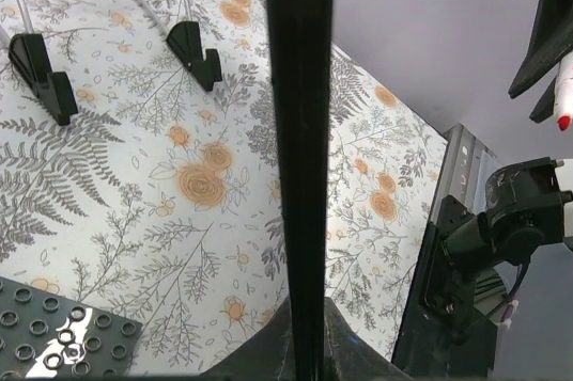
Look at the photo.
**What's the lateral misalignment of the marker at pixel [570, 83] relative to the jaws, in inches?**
right by 3.9 in

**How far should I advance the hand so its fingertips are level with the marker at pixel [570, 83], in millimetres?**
71 mm

